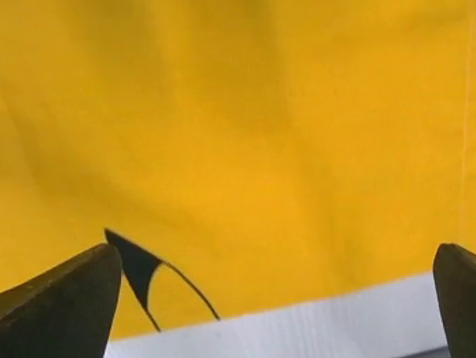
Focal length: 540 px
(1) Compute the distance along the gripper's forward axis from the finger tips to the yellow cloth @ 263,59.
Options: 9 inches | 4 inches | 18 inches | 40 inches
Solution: 4 inches
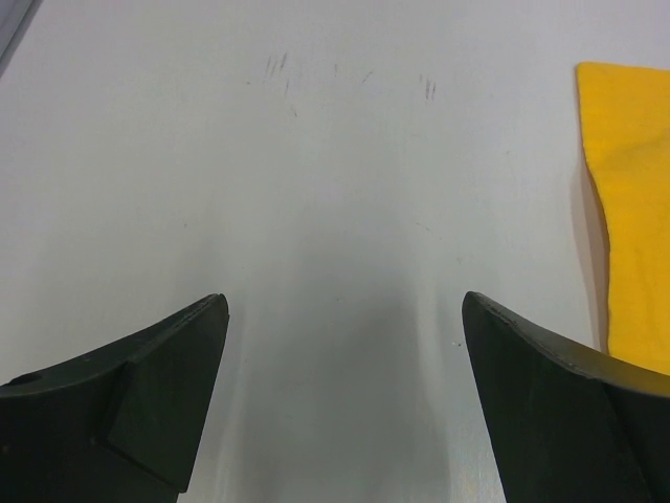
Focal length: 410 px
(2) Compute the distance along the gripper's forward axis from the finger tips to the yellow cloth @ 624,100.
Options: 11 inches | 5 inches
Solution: 5 inches
